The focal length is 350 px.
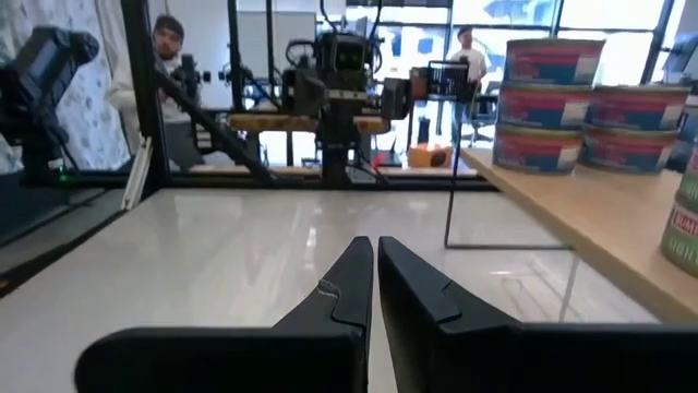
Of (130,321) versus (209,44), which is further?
(209,44)

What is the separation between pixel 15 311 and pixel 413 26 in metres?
4.013

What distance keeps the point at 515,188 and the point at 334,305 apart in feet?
0.979

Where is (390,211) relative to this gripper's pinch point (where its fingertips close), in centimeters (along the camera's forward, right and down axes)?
(53.7, 6.3, 0.8)

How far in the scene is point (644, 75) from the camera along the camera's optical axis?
3.758 metres

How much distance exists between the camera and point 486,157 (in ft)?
1.386

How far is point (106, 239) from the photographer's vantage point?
516mm

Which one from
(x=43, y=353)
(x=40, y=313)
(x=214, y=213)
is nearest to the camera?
(x=43, y=353)

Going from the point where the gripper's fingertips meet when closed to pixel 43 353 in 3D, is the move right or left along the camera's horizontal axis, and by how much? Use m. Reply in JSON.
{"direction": "left", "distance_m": 0.285}

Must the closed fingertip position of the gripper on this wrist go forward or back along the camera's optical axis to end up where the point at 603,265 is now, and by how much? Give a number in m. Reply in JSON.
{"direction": "forward", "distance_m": 0.099}

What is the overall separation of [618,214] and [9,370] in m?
0.502

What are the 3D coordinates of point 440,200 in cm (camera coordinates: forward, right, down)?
(70.8, 17.8, 0.7)

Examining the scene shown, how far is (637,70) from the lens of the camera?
389.2cm

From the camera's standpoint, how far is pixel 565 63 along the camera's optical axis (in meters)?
0.305

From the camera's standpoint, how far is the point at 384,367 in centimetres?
30.7

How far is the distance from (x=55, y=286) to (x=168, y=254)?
4.81 inches

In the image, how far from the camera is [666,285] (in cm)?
17.3

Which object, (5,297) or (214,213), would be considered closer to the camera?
(5,297)

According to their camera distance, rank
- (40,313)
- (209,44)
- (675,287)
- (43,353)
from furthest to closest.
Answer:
(209,44), (40,313), (43,353), (675,287)

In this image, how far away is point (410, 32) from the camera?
12.296 feet

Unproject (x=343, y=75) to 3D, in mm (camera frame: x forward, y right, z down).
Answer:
(503, -11, -172)

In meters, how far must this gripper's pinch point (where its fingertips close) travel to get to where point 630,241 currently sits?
0.194

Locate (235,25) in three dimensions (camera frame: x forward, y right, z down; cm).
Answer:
(301.2, -99.5, -146.8)

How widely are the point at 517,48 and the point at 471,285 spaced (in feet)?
0.873

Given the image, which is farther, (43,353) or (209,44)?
(209,44)

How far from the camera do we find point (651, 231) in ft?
0.751

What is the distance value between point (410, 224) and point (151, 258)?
1.280 ft
